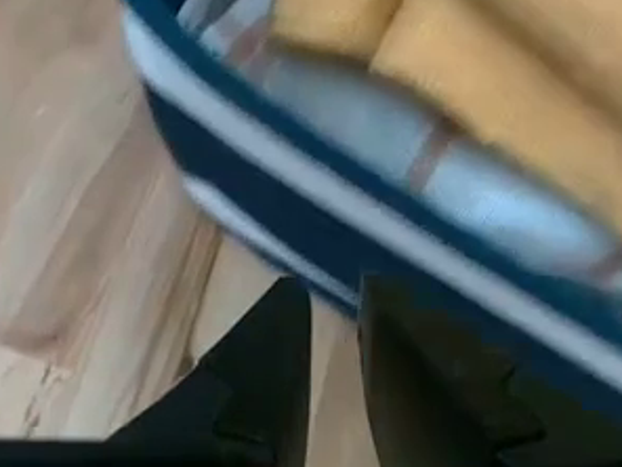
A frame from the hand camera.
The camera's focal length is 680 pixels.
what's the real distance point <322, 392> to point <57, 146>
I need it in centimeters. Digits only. 14
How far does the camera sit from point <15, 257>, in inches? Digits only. 10
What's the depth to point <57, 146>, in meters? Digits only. 0.26
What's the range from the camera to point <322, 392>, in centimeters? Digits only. 25
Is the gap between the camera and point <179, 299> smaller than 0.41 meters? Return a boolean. True
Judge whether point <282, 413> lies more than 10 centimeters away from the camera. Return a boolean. False
